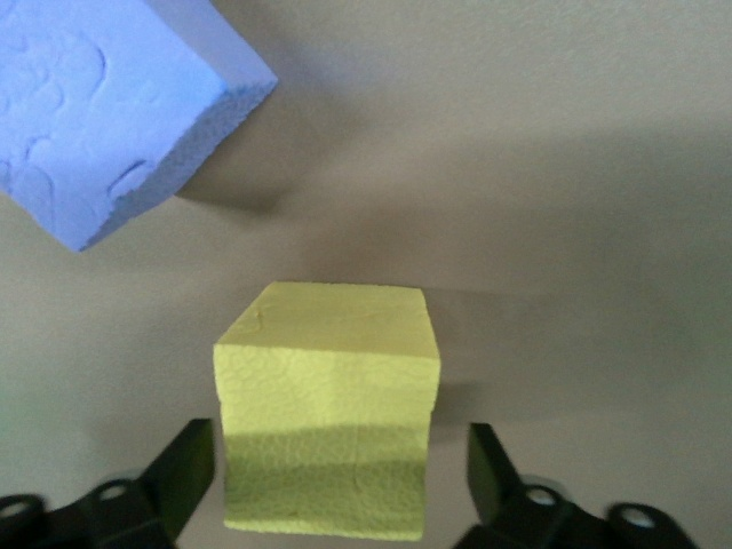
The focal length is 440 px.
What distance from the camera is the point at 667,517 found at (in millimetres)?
97

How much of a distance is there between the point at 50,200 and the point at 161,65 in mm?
41

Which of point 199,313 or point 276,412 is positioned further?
point 199,313

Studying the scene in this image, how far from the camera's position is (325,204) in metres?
0.157

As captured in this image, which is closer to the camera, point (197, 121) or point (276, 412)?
point (197, 121)

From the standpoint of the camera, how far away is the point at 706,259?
16.2cm

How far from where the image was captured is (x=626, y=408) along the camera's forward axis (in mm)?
191

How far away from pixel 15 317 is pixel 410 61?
0.183 metres

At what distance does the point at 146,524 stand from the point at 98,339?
4.73 inches

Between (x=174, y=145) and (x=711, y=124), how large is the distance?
0.162 meters

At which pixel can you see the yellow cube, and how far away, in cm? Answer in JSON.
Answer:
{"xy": [328, 410], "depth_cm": 11.5}

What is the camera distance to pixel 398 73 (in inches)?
5.47

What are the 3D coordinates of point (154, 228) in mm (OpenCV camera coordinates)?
(-79, -19, 162)

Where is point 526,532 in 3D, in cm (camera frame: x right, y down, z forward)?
(3.2, 5.2, 9.0)

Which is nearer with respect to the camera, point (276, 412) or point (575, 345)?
point (276, 412)

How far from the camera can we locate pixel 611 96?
0.140 meters

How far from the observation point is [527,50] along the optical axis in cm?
13.6

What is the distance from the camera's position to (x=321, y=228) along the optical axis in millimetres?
160
